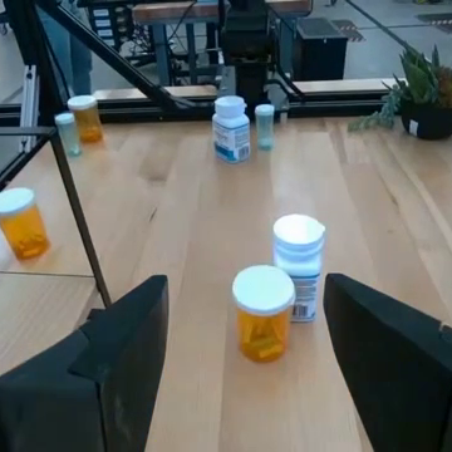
In this image, how far are the gripper's fingertips from the amber bottle @ (264, 312)? Don't use digits.
Eighteen centimetres.

What is the projected distance from the fingertips to the white bottle @ (299, 263) along the approach direction? Don't use digits.
Nineteen centimetres.

Relative to the gripper, how far over to the left or right is the white bottle @ (299, 263)? Don't use digits.
Right by five centimetres.

